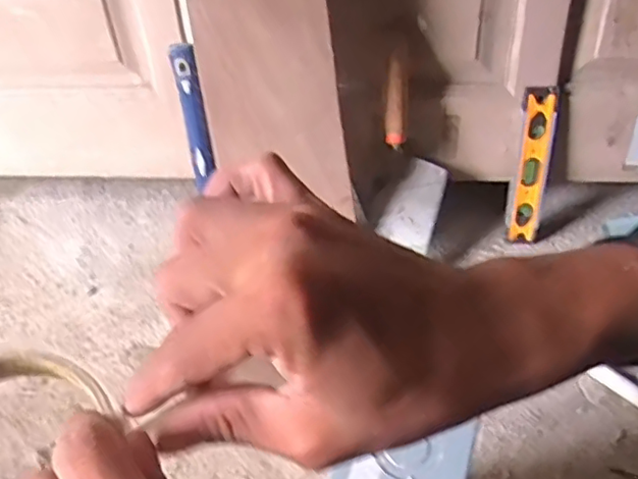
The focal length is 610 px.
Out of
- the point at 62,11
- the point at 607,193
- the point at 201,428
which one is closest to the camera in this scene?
the point at 201,428

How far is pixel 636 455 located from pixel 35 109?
871 mm

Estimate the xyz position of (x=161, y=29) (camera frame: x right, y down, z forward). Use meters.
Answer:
(-0.196, -0.262, 0.765)

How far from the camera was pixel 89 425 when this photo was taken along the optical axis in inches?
7.54

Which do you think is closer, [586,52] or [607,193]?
[586,52]

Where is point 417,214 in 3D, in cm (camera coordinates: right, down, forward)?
(12.8, -3.3, 80.0)

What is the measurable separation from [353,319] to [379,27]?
63.0 centimetres

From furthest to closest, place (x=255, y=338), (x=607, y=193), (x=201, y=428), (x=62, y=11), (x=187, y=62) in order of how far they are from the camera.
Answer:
(x=607, y=193) > (x=62, y=11) > (x=187, y=62) > (x=201, y=428) > (x=255, y=338)

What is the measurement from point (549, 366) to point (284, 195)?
108 mm

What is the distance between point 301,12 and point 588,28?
0.348 meters

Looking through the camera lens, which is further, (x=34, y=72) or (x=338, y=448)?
(x=34, y=72)

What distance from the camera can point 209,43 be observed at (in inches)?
26.09

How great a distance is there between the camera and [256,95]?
0.696 meters

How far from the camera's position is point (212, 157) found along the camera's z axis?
728 mm

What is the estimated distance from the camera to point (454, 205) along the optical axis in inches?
33.23

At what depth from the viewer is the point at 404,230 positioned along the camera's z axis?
804mm

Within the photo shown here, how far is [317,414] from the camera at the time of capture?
18.7 cm

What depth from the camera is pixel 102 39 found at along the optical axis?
784 millimetres

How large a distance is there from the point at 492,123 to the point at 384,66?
0.515ft

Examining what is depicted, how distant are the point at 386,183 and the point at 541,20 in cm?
27.5

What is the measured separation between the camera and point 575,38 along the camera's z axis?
29.05 inches

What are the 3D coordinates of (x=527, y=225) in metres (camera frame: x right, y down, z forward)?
(0.282, -0.019, 0.830)

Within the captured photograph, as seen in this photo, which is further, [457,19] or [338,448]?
[457,19]
